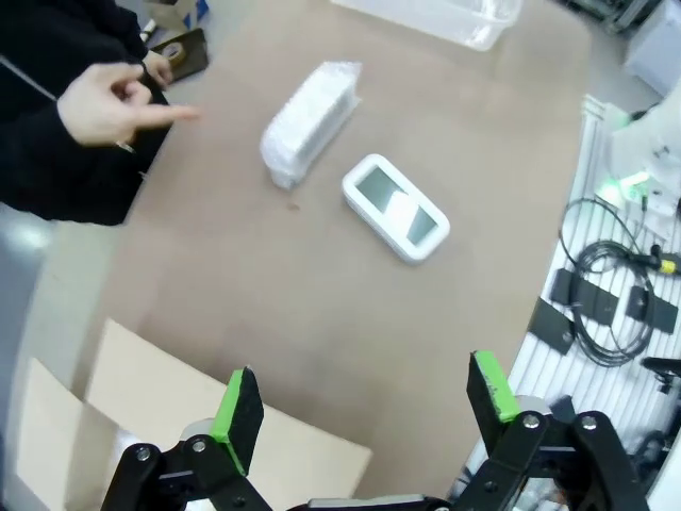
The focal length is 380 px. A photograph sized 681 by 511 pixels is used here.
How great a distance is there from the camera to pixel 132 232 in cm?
46.0

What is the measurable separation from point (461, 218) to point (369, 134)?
158 mm

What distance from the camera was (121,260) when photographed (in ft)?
1.50

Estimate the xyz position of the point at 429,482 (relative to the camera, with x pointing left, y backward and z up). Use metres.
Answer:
(-0.104, -0.425, -0.265)

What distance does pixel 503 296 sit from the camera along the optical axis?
1.477 feet

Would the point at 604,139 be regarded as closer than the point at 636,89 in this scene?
Yes

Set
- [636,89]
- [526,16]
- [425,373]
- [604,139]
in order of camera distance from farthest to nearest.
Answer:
[636,89] > [604,139] > [526,16] > [425,373]

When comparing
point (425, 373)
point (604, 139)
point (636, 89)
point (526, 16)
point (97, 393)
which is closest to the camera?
point (97, 393)

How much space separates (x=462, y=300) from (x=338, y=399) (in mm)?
190

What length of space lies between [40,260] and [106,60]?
1.31 meters

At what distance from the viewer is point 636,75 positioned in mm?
1245

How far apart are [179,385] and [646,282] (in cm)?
75.0

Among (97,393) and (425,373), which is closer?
(97,393)

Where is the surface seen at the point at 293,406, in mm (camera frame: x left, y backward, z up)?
(64, -437, -160)

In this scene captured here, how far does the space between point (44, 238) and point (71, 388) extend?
1.26m

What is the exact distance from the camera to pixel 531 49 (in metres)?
0.49

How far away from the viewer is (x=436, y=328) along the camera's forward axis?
1.466 ft

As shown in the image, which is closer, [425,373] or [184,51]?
[425,373]

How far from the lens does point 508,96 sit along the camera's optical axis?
480 millimetres

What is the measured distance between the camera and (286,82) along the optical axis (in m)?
0.48

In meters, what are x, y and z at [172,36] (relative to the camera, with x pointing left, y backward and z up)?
(0.728, -1.284, 0.983)

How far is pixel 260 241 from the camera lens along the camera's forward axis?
1.503ft

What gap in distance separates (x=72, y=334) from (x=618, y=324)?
67.71 inches
